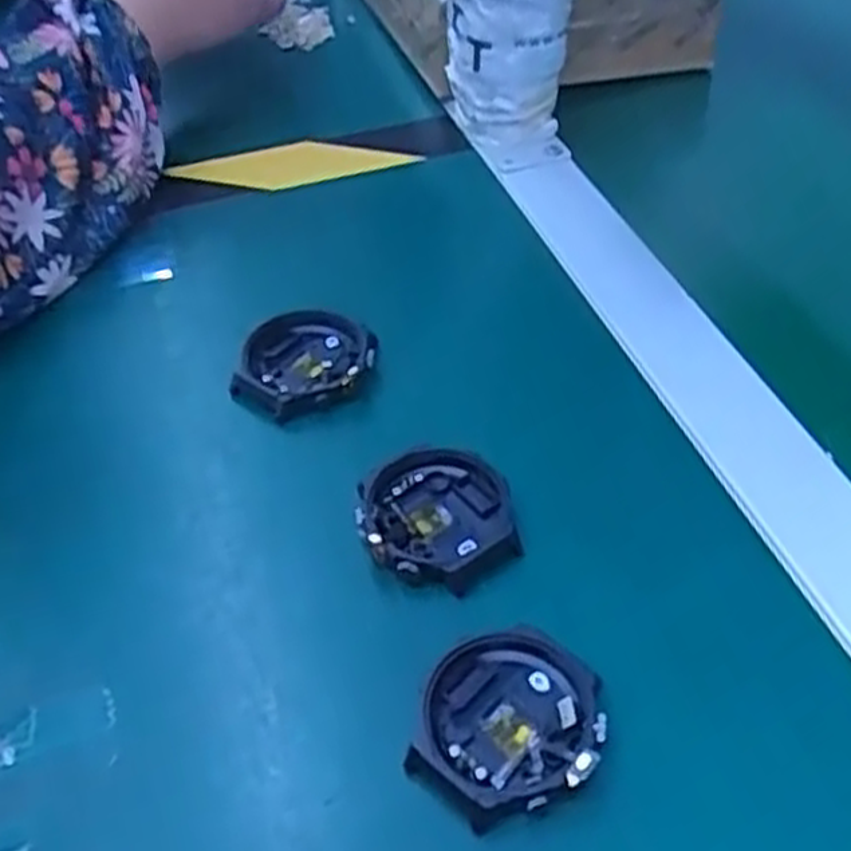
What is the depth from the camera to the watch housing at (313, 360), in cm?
38.9
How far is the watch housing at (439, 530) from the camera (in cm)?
33.0
